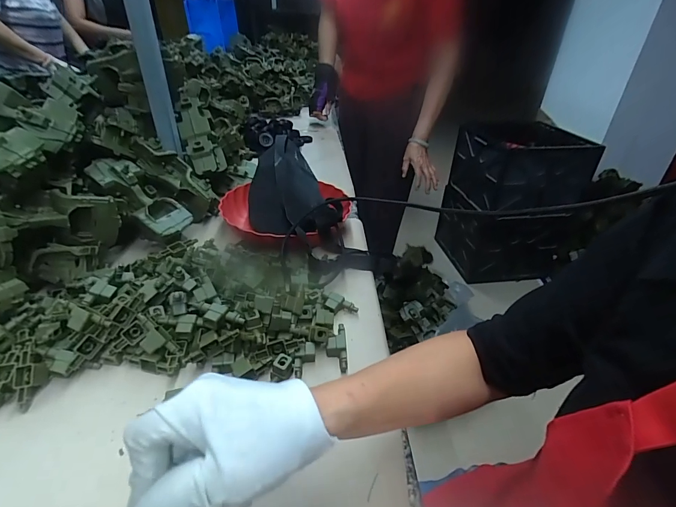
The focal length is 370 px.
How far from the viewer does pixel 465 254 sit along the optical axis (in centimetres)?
166.6

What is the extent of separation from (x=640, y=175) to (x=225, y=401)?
7.825ft

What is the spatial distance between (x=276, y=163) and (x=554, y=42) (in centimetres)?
192.7

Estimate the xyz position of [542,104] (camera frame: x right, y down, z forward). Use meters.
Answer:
(1.154, -0.838, 2.060)

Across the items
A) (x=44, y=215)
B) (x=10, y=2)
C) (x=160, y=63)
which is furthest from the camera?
(x=10, y=2)

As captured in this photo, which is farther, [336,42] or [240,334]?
[336,42]

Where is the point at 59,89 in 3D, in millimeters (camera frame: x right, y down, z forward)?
(-427, -251, 560)

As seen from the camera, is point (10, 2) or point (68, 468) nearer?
point (68, 468)

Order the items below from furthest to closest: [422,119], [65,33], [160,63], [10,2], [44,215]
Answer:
[65,33]
[10,2]
[422,119]
[160,63]
[44,215]

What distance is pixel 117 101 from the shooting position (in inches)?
29.62

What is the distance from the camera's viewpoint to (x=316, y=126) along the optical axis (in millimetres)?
1352

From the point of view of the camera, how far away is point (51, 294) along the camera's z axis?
0.501 meters

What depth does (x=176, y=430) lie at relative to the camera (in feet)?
0.659

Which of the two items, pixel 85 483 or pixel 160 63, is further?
pixel 160 63

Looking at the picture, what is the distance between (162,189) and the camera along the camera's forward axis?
2.235ft

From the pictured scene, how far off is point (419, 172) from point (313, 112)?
457 millimetres

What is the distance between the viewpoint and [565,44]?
191.3 centimetres

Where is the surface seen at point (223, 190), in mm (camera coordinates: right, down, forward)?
(-246, -134, 783)

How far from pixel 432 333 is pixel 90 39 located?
2.190 meters

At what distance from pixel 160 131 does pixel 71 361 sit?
447 millimetres

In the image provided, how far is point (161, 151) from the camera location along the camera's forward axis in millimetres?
686

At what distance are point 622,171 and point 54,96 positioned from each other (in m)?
2.311

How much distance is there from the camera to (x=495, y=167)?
1461 mm
